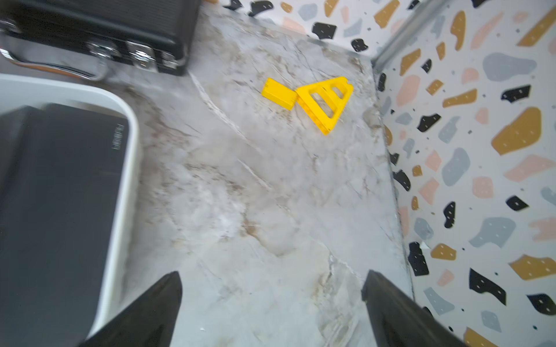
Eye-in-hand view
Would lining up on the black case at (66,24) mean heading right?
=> No
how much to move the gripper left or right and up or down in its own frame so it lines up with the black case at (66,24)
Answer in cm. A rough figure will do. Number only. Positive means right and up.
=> (-25, 13)
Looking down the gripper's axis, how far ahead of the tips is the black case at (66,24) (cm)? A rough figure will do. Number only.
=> 22
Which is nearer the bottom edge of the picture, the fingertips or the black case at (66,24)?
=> The fingertips
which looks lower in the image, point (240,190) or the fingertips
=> The fingertips
